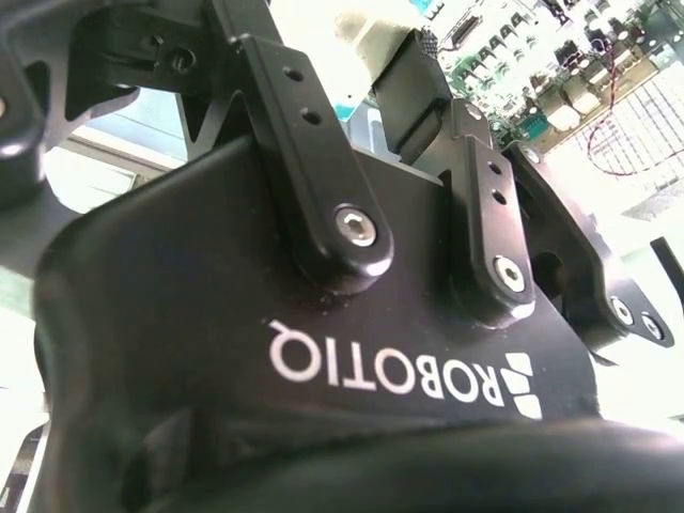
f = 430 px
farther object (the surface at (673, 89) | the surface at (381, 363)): The surface at (673, 89)
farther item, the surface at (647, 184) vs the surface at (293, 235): The surface at (647, 184)
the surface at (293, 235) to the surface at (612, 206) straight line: 295 millimetres
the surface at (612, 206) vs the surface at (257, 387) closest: The surface at (257, 387)
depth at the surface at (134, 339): 63 millimetres
